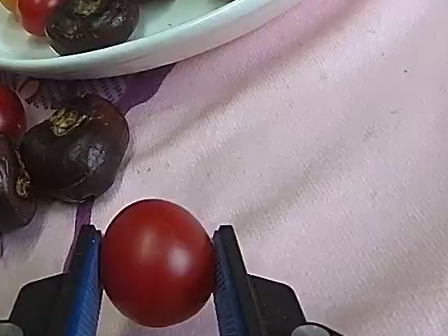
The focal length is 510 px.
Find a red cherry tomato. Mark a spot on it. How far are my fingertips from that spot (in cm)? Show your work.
Where the fingertips would meet: at (162, 253), depth ~ 12.9 cm
Red cherry tomato: at (157, 259), depth ~ 10.7 cm
Forward = object depth - fingertip depth = 10.7 - 12.9 = -2.2 cm
Right of the fingertips ~ -0.1 cm
Down from the fingertips ~ -0.5 cm
Total distance = sqrt(forward**2 + right**2 + down**2) = sqrt((-2.2)**2 + (-0.1)**2 + (-0.5)**2) = 2.3 cm
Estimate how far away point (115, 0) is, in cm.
22.0
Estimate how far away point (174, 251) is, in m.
0.108
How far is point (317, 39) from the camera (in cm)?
19.2
